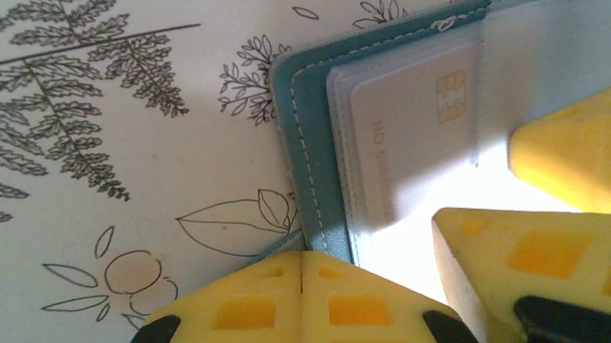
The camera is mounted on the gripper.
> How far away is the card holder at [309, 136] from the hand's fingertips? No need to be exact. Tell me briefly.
3 centimetres.
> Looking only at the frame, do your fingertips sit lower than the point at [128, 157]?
Yes.
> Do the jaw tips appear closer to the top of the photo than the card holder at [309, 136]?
No.
